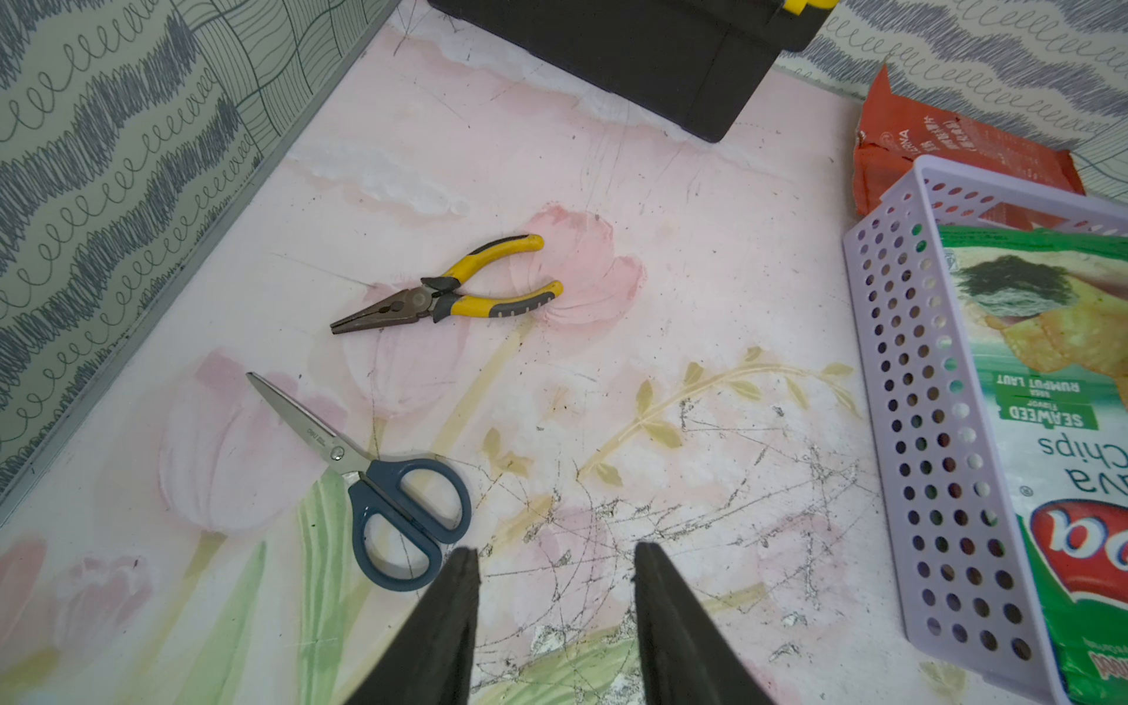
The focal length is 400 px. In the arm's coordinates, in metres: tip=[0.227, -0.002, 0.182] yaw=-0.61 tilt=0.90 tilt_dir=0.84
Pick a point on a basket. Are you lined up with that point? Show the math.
Basket: at (946, 486)
Spot straight below the gripper: (518, 547)
Offset right in the picture ≈ 0.262 m
Offset up in the picture ≈ 0.030 m
Picture right, in the arm's axes = (cos(yaw), sin(yaw)) = (cos(-0.61), sin(-0.61)) = (0.820, -0.573)
Picture up, in the arm's axes = (-sin(yaw), cos(yaw)) = (0.573, 0.820)
Move = offset right * picture right + offset up * picture up = 0.262 * (0.820, -0.573) + 0.030 * (0.573, 0.820) = (0.232, -0.126) m
Target = tip + move = (0.227, -0.002) + (0.232, -0.126) = (0.459, -0.128) m
Distance to move = sqrt(0.232^2 + (-0.126)^2) = 0.264 m
Lined up (within 0.02 m)? 0.264 >= 0.02, so no
